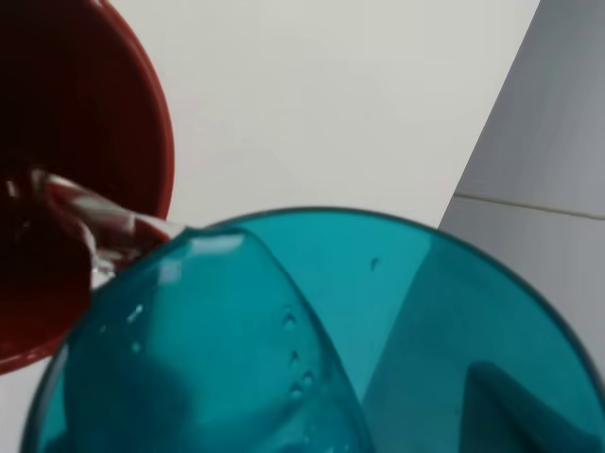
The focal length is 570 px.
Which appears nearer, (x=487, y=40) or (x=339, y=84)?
(x=339, y=84)

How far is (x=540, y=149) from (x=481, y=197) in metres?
0.08

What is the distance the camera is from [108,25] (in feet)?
0.44

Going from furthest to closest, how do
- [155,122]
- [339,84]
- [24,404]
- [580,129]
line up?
[580,129]
[339,84]
[24,404]
[155,122]

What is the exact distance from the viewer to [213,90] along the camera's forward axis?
256 millimetres

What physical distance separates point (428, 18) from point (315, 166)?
150 mm

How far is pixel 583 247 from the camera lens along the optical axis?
54.0cm

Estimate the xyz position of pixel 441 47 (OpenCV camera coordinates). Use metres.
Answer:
(0.102, -0.133, 0.415)

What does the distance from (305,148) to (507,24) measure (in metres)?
0.30

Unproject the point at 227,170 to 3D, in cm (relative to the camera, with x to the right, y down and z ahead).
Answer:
(-3.5, -2.9, 27.2)

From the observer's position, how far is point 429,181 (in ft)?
1.46

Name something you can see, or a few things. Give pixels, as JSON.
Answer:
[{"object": "teal cup", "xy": [311, 339]}]

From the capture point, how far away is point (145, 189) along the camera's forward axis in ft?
0.48

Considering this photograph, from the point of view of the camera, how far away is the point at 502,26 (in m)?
0.50

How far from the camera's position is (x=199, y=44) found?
9.67 inches

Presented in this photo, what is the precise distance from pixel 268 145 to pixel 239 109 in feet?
0.09

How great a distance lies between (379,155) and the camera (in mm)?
377

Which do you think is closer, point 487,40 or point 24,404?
point 24,404
